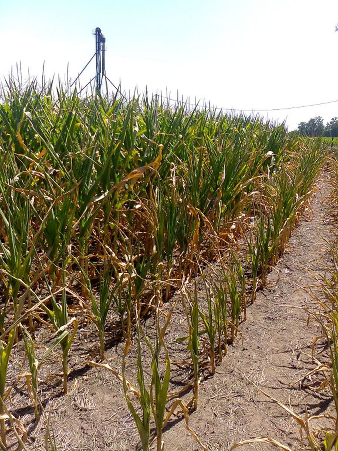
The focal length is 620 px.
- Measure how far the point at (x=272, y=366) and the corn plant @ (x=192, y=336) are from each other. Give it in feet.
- 2.4ft
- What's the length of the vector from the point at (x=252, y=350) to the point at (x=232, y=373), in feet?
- 1.1ft
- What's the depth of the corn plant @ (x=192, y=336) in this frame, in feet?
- 11.0ft
